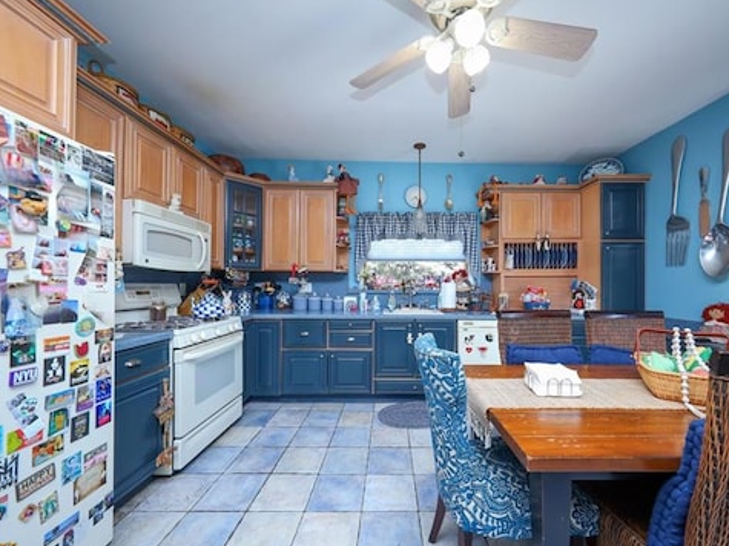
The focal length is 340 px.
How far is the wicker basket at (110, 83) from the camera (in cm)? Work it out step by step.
Edges: (87, 63), (141, 105)
Physical span ≈ 41.0 cm
Span in the image = √((141 − 87)² + (105 − 63)²) = 68 px
Depth = focal length × physical span / span in the image = 340 × 41.0 / 68 = 205.0 cm
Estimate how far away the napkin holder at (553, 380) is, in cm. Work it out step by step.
Edges: (523, 379), (581, 381)
Physical span ≈ 22.7 cm
Span in the image = √((581 − 523)² + (381 − 379)²) = 58 px
Depth = focal length × physical span / span in the image = 340 × 22.7 / 58 = 133.1 cm
